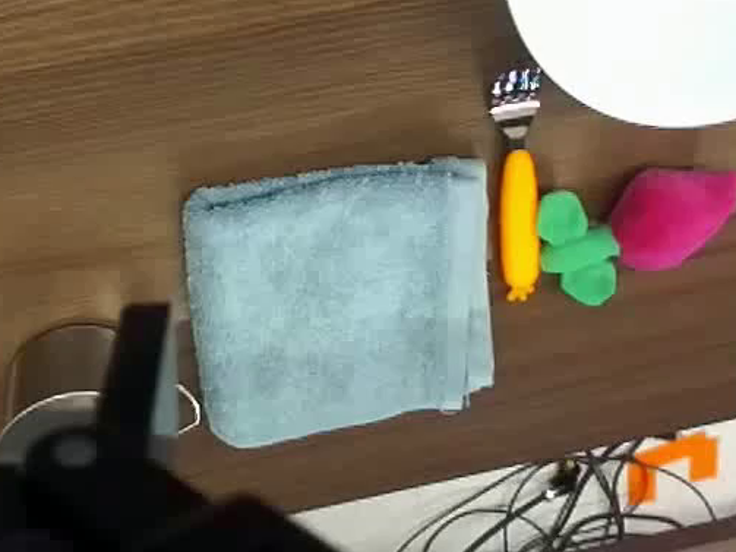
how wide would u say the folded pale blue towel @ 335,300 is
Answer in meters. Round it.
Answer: 0.17 meters
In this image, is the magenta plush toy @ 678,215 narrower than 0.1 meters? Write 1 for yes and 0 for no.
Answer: 1
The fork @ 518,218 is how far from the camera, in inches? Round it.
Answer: 24 inches
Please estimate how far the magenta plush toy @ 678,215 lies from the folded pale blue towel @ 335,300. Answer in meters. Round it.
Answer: 0.19 meters
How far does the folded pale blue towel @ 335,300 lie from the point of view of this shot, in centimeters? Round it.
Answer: 61 centimeters
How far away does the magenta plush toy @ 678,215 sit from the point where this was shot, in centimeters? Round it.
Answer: 58 centimeters
